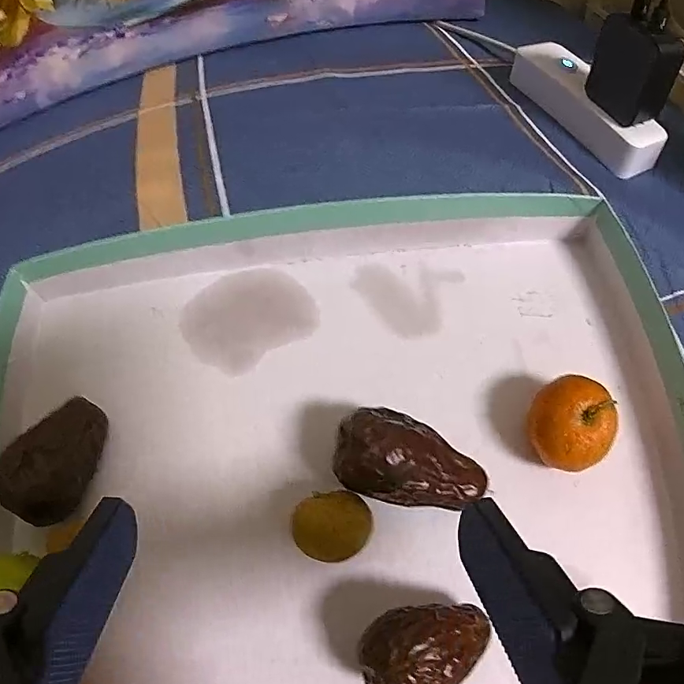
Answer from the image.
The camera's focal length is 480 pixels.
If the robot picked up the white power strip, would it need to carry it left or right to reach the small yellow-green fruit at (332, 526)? left
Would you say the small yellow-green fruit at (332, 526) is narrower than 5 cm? yep
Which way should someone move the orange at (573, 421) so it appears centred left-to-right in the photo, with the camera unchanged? left
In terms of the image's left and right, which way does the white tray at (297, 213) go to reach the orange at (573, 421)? right
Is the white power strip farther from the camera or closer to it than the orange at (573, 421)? farther
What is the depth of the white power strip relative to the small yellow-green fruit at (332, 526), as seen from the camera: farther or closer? farther
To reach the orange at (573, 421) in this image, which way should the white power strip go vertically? down
